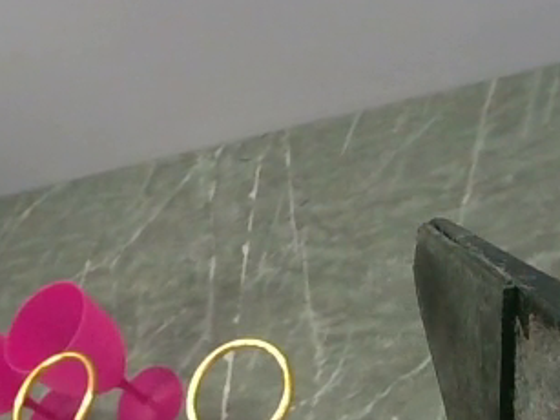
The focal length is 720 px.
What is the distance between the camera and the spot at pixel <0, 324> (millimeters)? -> About 879 mm.
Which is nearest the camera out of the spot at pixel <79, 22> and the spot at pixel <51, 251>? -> The spot at pixel <79, 22>.
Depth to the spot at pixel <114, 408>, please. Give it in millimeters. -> About 731 mm.
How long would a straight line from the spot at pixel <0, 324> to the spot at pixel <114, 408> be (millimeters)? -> About 238 mm.
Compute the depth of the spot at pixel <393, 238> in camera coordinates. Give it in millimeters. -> About 706 mm.
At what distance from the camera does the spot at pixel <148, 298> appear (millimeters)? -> About 797 mm.
